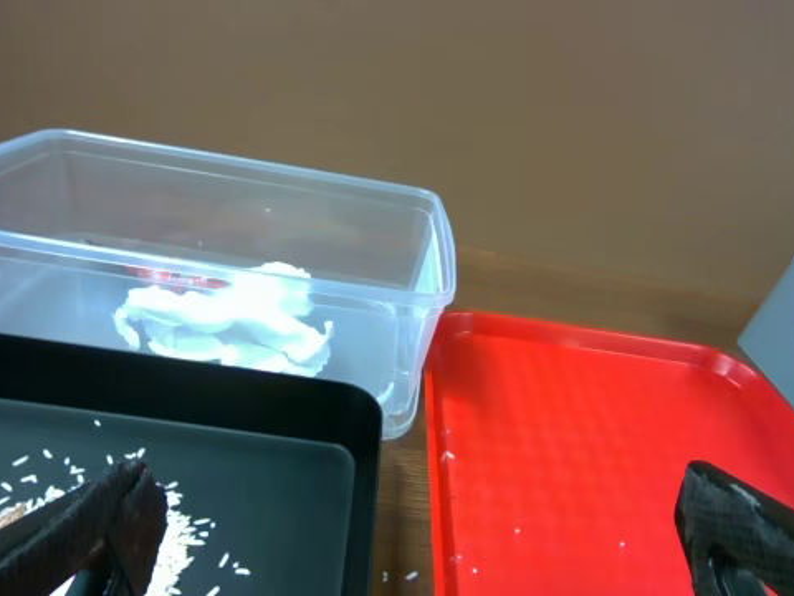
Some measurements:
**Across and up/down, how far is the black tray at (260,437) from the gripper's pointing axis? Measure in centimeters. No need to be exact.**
left 10 cm / down 14 cm

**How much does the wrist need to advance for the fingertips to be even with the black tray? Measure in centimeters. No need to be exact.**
18 cm

